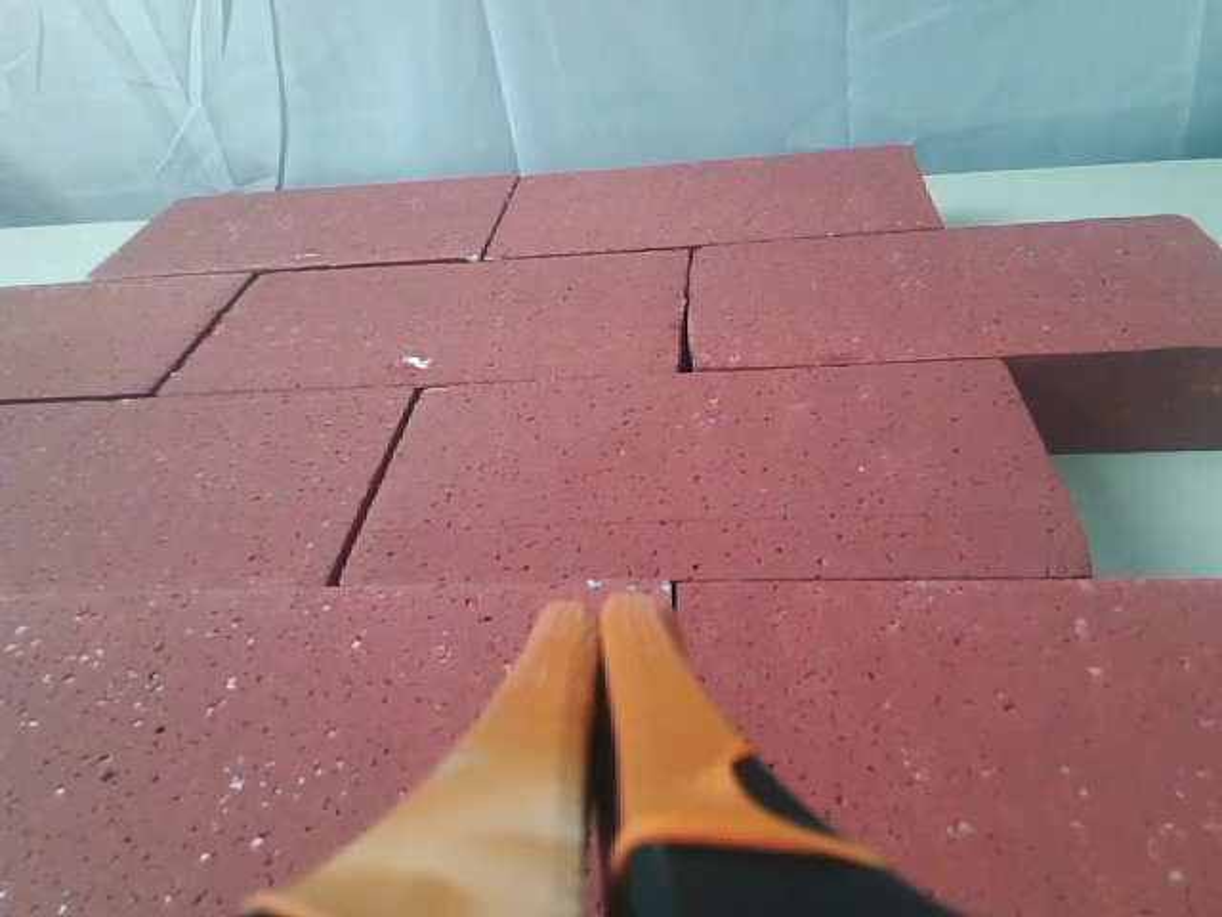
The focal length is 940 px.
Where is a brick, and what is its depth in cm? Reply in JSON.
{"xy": [842, 191], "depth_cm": 51.6}
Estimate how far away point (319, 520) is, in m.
0.34
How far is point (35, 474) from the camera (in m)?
0.38
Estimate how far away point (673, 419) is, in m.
0.36
